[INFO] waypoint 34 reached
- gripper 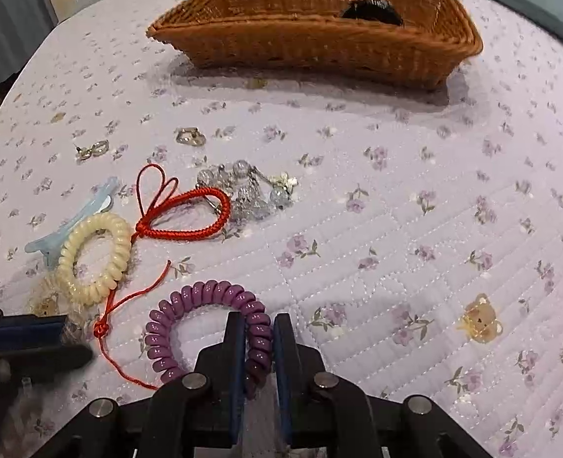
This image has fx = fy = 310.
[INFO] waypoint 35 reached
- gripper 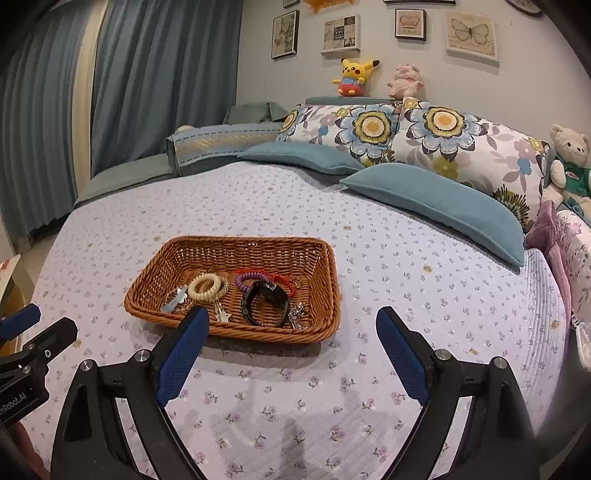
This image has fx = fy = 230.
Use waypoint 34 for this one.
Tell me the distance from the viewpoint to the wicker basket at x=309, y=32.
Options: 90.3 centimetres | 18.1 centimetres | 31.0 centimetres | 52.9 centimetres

18.1 centimetres

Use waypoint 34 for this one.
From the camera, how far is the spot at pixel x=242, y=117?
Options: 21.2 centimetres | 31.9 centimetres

21.2 centimetres

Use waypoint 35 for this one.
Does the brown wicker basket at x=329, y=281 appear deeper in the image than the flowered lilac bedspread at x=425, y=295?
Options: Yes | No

No

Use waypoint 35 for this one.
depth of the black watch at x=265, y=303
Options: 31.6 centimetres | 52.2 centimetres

31.6 centimetres

